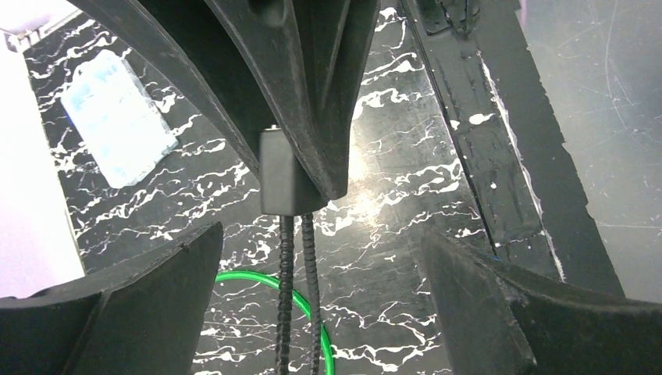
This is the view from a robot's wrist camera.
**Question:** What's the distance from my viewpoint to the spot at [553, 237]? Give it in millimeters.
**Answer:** 422 millimeters

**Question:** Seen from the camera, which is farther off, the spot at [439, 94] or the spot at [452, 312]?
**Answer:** the spot at [439, 94]

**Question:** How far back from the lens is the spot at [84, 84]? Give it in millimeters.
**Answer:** 579 millimeters

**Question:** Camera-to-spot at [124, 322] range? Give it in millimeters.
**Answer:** 77 millimeters

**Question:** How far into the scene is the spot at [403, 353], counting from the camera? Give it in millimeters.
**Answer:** 480 millimeters

